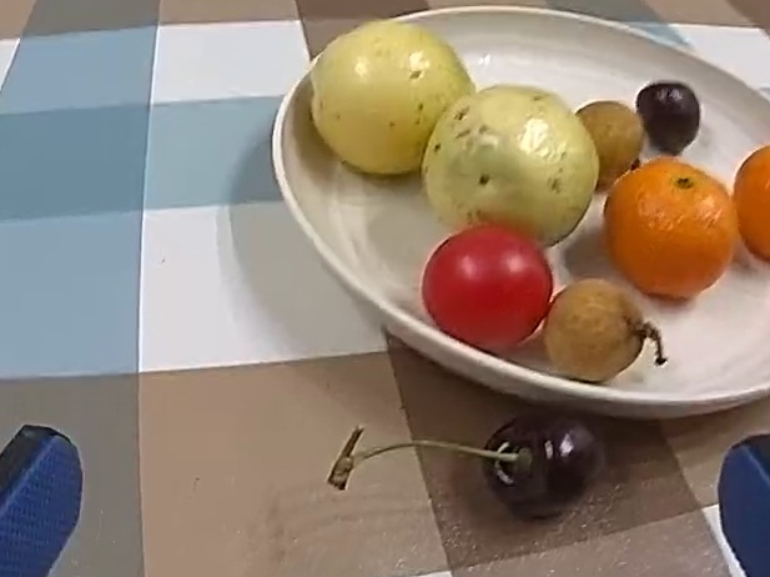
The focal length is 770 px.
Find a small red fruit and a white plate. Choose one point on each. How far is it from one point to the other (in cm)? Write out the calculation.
Small red fruit: at (484, 289), depth ≈ 23.8 cm
White plate: at (763, 327), depth ≈ 27.4 cm
Offset across the image ≈ 11.8 cm
Depth offset = 27.4 - 23.8 = 3.6 cm
Straight-line distance = √(offset across the image² + depth offset²) = √(11.8² + 3.6²) = 12.3 cm
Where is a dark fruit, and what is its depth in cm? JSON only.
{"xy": [547, 463], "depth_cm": 20.1}
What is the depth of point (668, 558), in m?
0.204
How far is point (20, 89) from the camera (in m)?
0.362
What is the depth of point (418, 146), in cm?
29.8
